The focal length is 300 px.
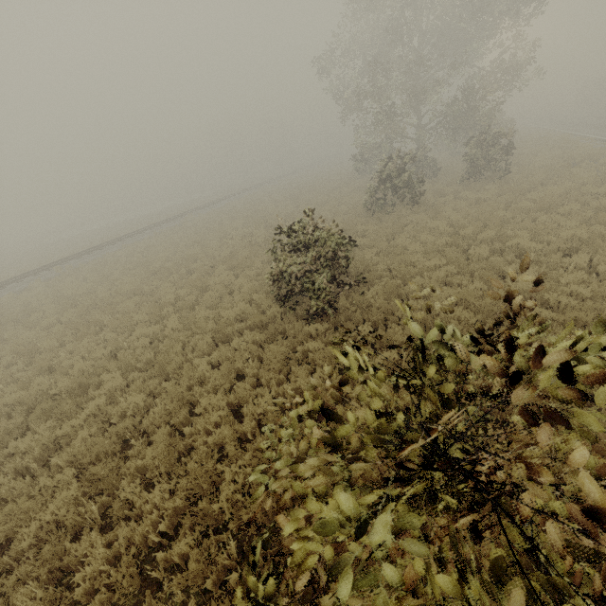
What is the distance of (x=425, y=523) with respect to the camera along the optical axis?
184 centimetres

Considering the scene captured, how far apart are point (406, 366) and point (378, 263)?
5930 millimetres

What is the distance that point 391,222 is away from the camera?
15305mm

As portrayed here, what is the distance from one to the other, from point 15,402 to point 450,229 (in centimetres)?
1543

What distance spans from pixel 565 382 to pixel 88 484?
6713 millimetres

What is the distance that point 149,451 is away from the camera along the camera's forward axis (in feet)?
19.1

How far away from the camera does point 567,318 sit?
6098mm

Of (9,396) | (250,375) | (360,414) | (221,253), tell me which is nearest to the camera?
(360,414)

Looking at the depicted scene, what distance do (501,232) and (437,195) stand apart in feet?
25.7

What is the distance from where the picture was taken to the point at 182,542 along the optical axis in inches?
166

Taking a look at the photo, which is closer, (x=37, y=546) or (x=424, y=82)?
(x=37, y=546)

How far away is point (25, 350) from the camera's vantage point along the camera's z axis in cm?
1120

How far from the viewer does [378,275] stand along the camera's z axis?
10.6m

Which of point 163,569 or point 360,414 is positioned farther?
point 163,569

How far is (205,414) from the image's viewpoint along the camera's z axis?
20.2ft

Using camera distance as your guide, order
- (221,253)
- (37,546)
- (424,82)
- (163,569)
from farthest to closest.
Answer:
(424,82) > (221,253) > (37,546) > (163,569)

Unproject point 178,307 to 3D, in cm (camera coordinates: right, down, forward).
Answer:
(-493, 17, 1199)

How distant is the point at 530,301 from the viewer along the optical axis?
2490 millimetres

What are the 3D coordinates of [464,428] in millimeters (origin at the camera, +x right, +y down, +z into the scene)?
(1212, 942, 2275)

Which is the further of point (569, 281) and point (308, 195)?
point (308, 195)

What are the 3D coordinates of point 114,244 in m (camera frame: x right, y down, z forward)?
(-17.06, -5.26, 27.36)

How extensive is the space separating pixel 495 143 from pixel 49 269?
31.7m
